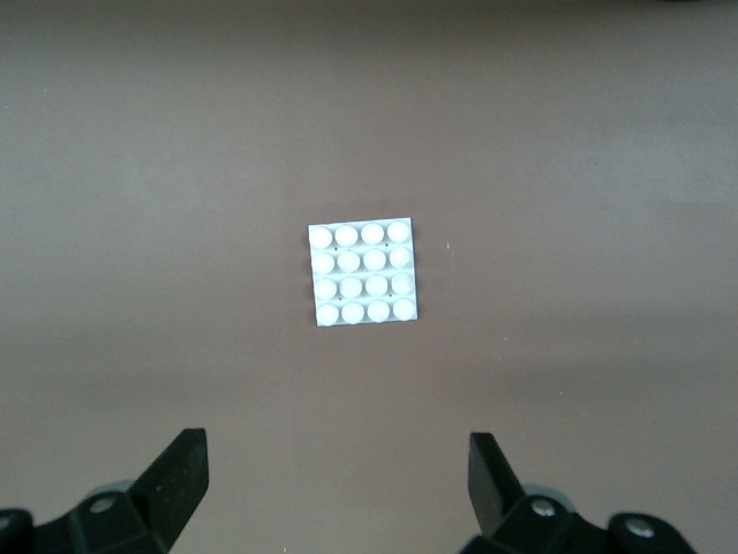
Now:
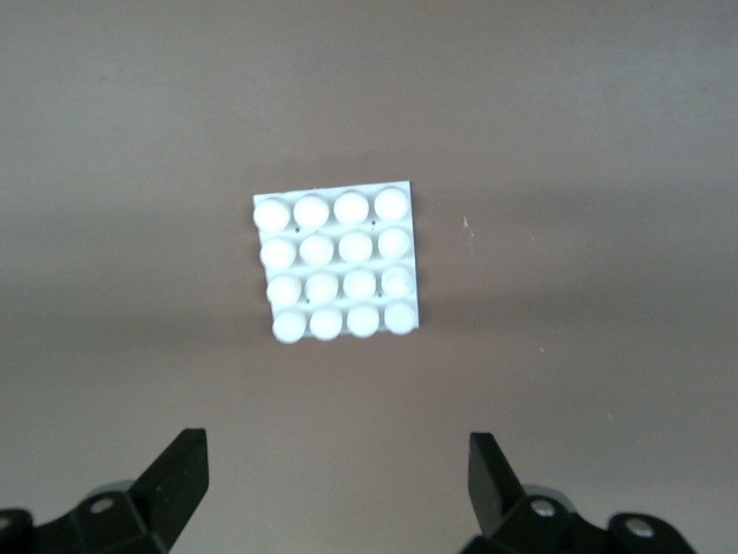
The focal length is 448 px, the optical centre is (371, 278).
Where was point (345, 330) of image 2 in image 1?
[365, 318]
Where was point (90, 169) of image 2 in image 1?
[205, 207]
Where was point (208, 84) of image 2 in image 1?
[285, 156]
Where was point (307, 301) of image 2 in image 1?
[340, 298]
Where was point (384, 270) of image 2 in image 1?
[393, 276]
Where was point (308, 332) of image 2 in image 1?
[340, 320]
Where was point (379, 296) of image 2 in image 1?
[390, 295]
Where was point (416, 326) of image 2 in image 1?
[415, 316]
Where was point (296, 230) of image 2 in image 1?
[335, 248]
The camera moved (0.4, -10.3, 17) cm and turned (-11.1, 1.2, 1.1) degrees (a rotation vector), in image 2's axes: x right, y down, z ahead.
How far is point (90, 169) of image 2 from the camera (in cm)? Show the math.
In image 1: (205, 207)
Lens distortion: small
With the camera's turn undone = (205, 207) rotated by (11.1, -1.2, -1.1) degrees = (183, 117)
Parallax in x = 183 − 90 = 93 px
Pixels from centre = 183 − 371 = -188 px
Depth = (focal length × move right − pixels from centre × move ahead) / parallax = (448 × 0.4 − (-188) × 17) / 93 = (179.2 − (-3196)) / 93 = 3375.2 / 93 = 36.3 cm
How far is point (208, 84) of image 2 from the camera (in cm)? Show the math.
In image 1: (285, 156)
Lens distortion: small
With the camera's turn undone = (285, 156) rotated by (11.1, -1.2, -1.1) degrees = (265, 57)
Parallax in x = 265 − 208 = 57 px
Pixels from centre = 265 − 371 = -106 px
Depth = (focal length × move right − pixels from centre × move ahead) / parallax = (448 × 0.4 − (-106) × 17) / 57 = (179.2 − (-1802)) / 57 = 1981.2 / 57 = 34.8 cm
